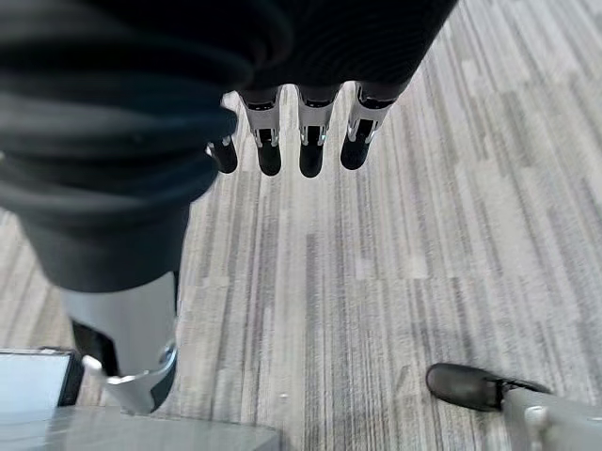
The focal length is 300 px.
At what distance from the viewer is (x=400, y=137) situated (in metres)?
0.761

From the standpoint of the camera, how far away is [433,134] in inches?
29.35

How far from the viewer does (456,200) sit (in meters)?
0.665

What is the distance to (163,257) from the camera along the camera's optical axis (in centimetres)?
6.5

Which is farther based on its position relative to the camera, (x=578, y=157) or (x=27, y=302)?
(x=27, y=302)

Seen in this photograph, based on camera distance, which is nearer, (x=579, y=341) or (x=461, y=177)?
(x=579, y=341)

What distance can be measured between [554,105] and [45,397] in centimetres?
132.4

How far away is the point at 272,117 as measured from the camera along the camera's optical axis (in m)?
0.139

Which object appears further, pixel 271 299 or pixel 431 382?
pixel 271 299

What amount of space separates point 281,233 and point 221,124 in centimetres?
66.4

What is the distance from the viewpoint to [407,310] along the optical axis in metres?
0.599

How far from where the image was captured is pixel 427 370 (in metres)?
0.550

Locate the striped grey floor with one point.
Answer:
(395,244)

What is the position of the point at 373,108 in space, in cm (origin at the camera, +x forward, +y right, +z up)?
(12.2, 3.6, 5.4)

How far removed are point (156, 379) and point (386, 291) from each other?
597 mm

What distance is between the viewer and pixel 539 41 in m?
0.785

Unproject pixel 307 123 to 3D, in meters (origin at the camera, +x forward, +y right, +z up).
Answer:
(0.149, 0.010, 0.059)

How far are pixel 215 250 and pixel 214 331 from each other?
7.80 inches
